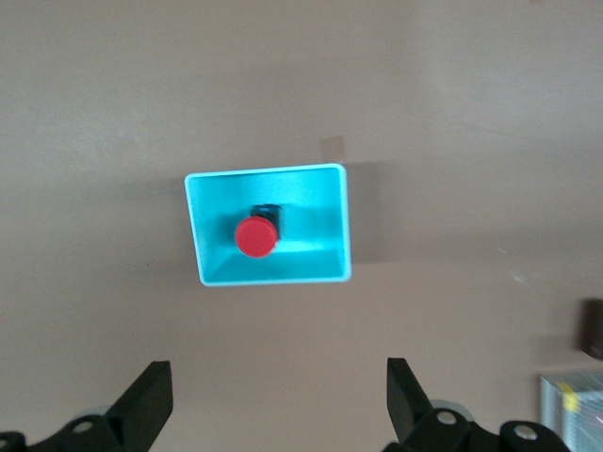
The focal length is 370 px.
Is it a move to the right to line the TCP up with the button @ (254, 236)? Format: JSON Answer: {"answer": false}
